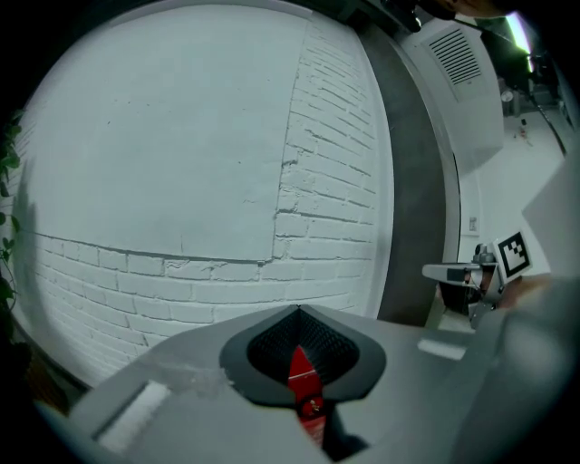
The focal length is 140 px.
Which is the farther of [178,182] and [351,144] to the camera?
[351,144]

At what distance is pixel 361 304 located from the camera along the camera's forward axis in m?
0.474

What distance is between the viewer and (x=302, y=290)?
1.250 ft

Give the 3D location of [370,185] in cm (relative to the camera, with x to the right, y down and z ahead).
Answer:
(28.8, -17.7, 45.1)

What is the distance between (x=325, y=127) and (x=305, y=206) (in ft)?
0.927

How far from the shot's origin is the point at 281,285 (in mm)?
358

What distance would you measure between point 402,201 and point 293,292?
19.77 inches

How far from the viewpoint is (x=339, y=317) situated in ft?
0.268

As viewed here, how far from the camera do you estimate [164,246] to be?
0.818 feet

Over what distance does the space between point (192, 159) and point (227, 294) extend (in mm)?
343

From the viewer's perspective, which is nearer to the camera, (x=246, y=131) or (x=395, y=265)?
(x=246, y=131)

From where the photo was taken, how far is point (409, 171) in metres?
0.391

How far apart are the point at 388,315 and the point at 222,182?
70.9 cm

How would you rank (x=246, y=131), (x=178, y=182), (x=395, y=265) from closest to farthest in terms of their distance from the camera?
(x=178, y=182)
(x=246, y=131)
(x=395, y=265)

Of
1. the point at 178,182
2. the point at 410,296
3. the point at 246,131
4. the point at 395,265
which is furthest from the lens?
the point at 395,265

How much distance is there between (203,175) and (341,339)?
367mm

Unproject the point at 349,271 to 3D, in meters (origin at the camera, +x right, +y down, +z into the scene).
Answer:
(0.195, 0.130, 0.437)

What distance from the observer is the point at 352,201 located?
0.425 m

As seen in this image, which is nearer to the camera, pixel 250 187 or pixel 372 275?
pixel 250 187

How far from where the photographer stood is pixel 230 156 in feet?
0.946

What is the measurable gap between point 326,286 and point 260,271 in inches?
8.48

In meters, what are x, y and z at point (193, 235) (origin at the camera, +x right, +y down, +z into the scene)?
(-0.225, 0.004, 0.274)

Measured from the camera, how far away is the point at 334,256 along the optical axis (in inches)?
16.21
